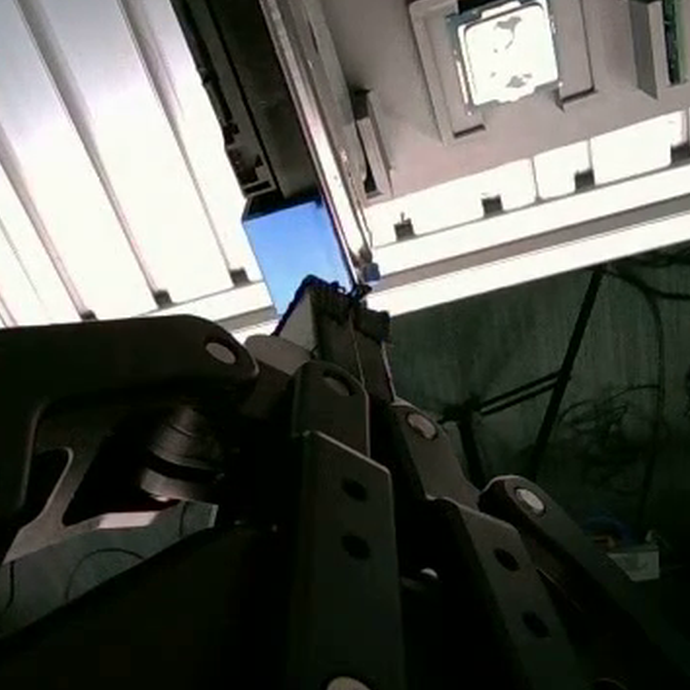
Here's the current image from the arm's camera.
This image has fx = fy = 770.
Q1. would the small square silver processor chip be more than 0.06 m across
Reply YES or NO.
A1. NO

Q2. How far is the small square silver processor chip from me, looking through this camera?
A2. 0.284 m

